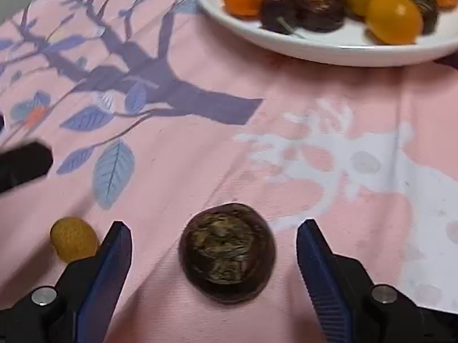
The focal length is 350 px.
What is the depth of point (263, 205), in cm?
16.8
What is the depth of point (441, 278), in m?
0.123
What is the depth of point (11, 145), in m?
0.238
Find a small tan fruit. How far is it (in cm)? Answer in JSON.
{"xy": [73, 238], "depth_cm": 15.5}
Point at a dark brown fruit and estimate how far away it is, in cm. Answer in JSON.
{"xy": [227, 253], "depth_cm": 13.4}
